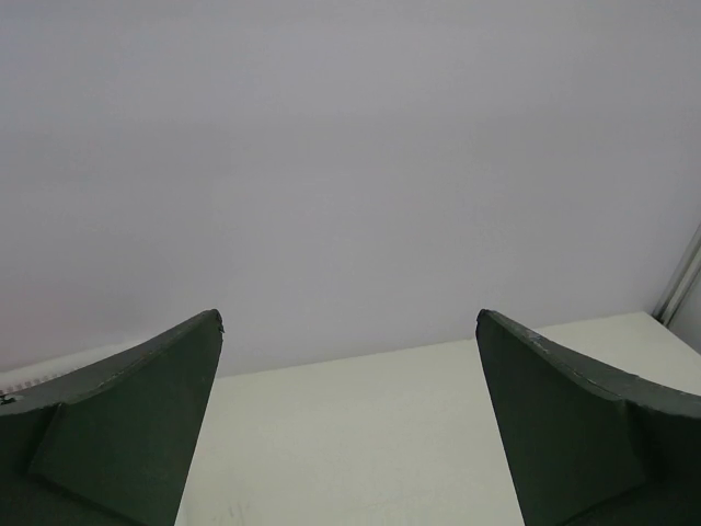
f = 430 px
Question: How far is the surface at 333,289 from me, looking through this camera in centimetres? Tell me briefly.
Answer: 66.0 centimetres.

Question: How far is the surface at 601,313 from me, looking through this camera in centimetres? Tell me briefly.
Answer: 85.5 centimetres.

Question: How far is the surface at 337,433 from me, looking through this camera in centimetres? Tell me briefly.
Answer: 62.0 centimetres.

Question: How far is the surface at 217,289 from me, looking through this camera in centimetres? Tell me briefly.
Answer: 61.1 centimetres.

